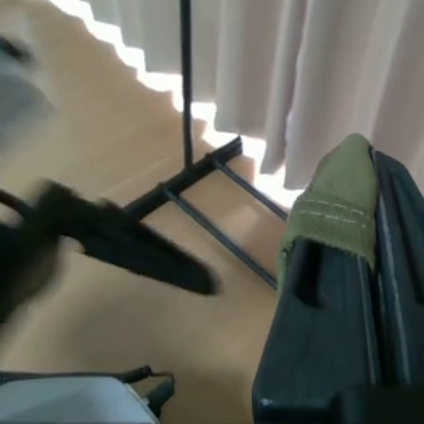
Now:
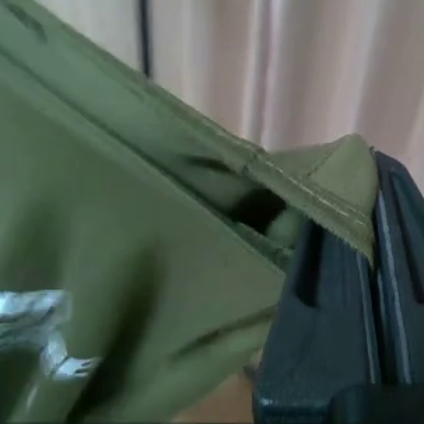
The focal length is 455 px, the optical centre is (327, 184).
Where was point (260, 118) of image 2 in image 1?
[299, 34]
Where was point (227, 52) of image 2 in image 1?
out of view
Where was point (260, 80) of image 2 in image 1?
out of view
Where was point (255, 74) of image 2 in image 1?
out of view
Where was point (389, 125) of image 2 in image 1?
out of view
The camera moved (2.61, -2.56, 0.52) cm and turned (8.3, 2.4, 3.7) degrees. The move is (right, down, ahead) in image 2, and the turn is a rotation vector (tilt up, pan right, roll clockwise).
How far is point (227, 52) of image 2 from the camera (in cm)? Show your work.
Match in image 1: out of view, so can't triangulate
Estimated depth: about 83.4 cm
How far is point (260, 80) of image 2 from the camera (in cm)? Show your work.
Match in image 1: out of view, so can't triangulate
Estimated depth: about 85.9 cm
